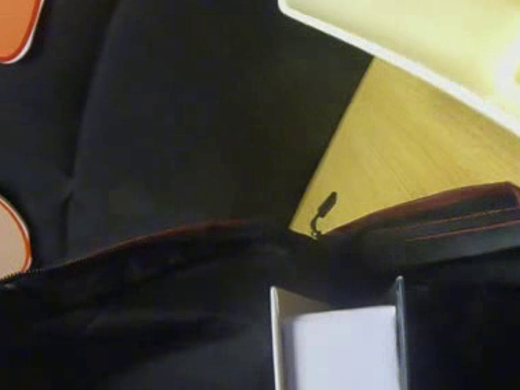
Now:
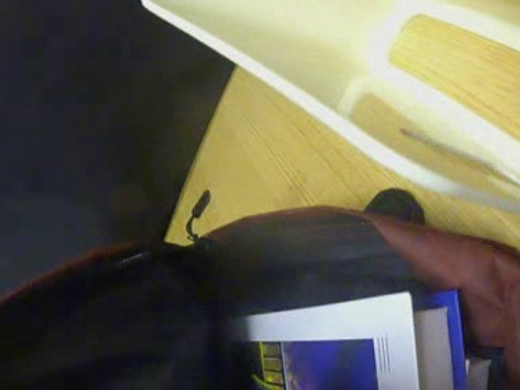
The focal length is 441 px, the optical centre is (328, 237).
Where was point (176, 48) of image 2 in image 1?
[303, 65]
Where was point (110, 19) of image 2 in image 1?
[238, 32]
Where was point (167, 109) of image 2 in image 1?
[291, 125]
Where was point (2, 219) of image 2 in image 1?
[116, 220]
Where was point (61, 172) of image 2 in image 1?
[182, 179]
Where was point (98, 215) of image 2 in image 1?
[215, 225]
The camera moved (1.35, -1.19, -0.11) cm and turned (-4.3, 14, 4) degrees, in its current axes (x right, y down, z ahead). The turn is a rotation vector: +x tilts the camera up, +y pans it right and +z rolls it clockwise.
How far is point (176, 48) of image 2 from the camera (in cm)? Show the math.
In image 1: (303, 65)
Lens distortion: too large to triangulate
Depth ≈ 43.1 cm
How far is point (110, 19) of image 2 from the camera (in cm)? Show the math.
In image 1: (238, 32)
Lens distortion: too large to triangulate
Depth ≈ 34.6 cm
